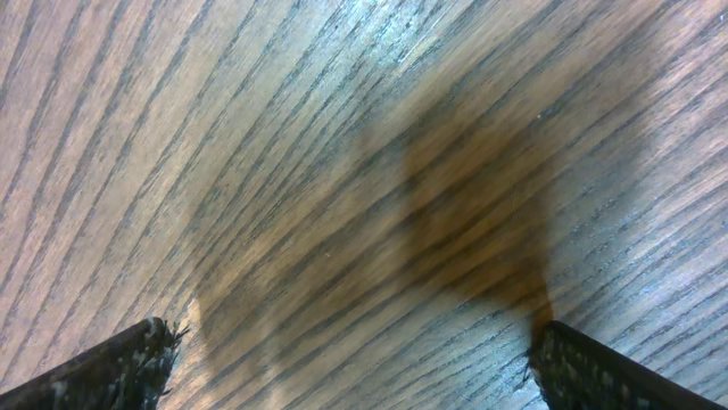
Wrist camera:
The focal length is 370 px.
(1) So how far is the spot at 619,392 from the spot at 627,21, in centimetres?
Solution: 7.3 cm
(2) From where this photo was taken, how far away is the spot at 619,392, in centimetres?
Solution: 6.6 cm
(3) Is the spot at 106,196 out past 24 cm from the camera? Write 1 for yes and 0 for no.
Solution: 0
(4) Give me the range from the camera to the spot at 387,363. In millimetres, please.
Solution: 108 mm
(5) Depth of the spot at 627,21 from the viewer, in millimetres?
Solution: 76 mm
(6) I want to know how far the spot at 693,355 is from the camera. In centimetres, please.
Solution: 9.1 cm
